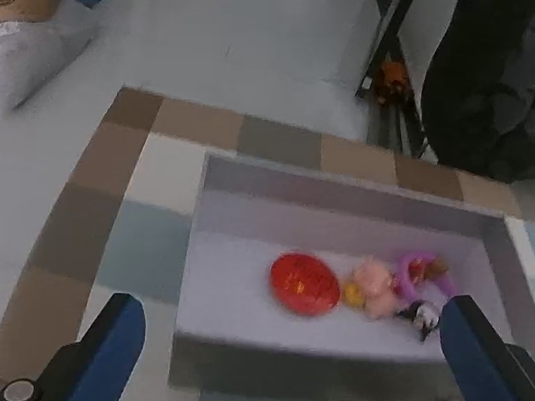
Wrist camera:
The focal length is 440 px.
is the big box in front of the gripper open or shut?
it's open at the top, so you can see inside.

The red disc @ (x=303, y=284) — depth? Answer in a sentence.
Measured from the camera, the red disc @ (x=303, y=284) is 23.9 cm away.

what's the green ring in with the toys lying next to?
the ring is actually purple, not green, and it's next to a pinkish toy.

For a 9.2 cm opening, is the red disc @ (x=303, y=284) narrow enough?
Yes.

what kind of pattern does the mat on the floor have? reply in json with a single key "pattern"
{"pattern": "checkered"}

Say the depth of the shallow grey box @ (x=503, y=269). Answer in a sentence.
The shallow grey box @ (x=503, y=269) has a depth from the camera of 23.4 cm.

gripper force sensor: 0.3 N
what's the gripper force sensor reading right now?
the gripper force sensor reads 0.3 N.

